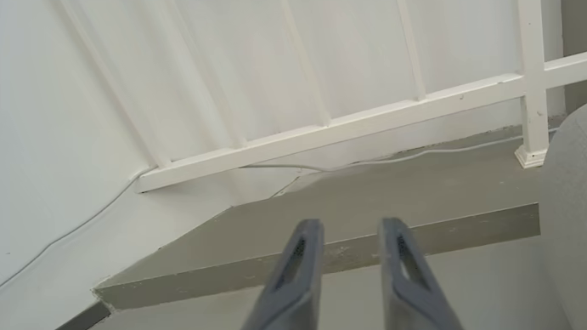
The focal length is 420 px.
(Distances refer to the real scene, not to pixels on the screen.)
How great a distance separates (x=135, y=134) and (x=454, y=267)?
0.728m

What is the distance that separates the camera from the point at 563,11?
87.9cm

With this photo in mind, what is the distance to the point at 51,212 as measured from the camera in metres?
0.911

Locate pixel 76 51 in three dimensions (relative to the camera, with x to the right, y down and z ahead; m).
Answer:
(-0.427, -0.223, 0.884)

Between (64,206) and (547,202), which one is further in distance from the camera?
(64,206)

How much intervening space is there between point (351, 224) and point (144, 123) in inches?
19.53

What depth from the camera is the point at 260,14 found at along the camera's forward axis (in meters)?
1.012

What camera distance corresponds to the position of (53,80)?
873 millimetres

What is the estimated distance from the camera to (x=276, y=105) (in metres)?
1.106

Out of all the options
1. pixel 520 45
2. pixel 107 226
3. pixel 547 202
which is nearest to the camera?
pixel 547 202

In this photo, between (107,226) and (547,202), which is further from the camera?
(107,226)

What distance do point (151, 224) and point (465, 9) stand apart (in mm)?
876

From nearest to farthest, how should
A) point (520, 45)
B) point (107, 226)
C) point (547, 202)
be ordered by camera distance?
1. point (547, 202)
2. point (520, 45)
3. point (107, 226)

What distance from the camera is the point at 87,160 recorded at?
0.930 metres

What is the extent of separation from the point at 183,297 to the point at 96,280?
0.214 meters

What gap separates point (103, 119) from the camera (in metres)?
0.930

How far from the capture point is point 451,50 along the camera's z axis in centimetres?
95.3

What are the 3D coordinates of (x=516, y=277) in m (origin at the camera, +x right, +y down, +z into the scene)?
(0.367, 0.185, 0.637)

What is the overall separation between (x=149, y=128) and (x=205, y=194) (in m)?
0.222

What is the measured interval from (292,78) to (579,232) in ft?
2.626

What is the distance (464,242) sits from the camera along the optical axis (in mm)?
737

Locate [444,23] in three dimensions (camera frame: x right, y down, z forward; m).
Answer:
(0.343, -0.318, 0.931)

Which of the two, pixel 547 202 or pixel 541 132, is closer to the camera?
pixel 547 202
